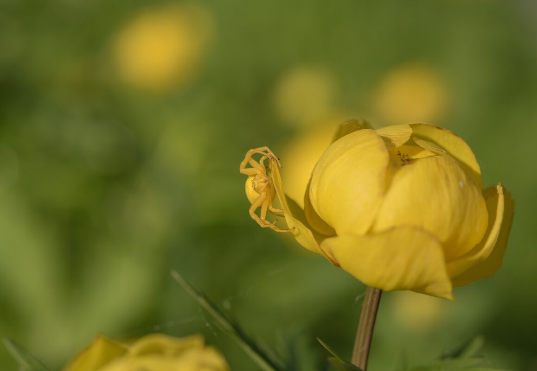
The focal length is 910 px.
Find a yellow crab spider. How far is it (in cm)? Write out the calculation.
Pixel: (260, 186)
Edge pixels: (255, 148), (267, 227)
Span in pixels = sqrt((267 - 255)^2 + (227 - 148)^2) = 80 px
True span ≈ 1.3 cm
Distance = focal length * true span / span in pixels = 910 * 1.3 / 80 = 14.8 cm
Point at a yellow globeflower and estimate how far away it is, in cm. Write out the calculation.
Pixel: (393, 207)
Edge pixels: (242, 172), (508, 232)
Span in pixels = sqrt((508 - 242)^2 + (232 - 172)^2) = 273 px
True span ≈ 4.0 cm
Distance = focal length * true span / span in pixels = 910 * 4.0 / 273 = 13.3 cm
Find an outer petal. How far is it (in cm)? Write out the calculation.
Pixel: (394, 260)
Edge pixels: (321, 244), (447, 272)
Span in pixels = sqrt((447 - 321)^2 + (272 - 244)^2) = 129 px
True span ≈ 1.8 cm
Distance = focal length * true span / span in pixels = 910 * 1.8 / 129 = 12.7 cm
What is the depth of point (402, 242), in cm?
12.4
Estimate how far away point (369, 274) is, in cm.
12.7
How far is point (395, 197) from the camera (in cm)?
12.9
